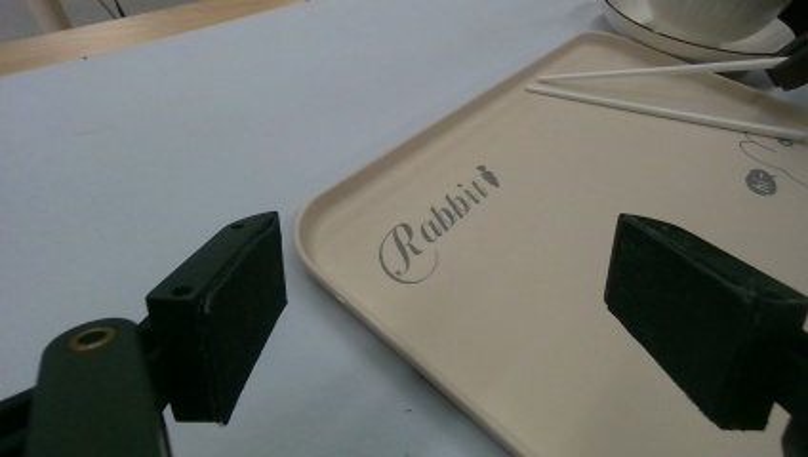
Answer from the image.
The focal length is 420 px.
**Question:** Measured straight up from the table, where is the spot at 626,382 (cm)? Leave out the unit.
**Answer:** 0.0

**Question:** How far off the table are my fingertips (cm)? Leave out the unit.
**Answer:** 8.2

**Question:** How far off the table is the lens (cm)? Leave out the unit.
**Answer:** 16.7

